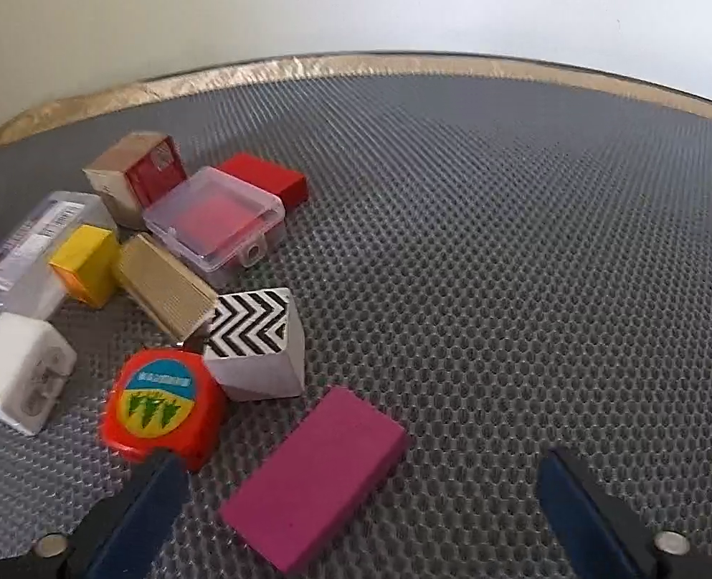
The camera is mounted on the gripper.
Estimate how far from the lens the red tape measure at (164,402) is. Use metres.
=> 0.151 metres.
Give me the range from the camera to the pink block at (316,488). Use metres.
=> 0.129 metres.
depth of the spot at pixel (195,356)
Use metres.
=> 0.166 metres.
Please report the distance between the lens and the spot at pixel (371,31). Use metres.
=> 0.437 metres.
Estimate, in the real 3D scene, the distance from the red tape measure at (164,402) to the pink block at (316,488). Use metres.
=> 0.066 metres.
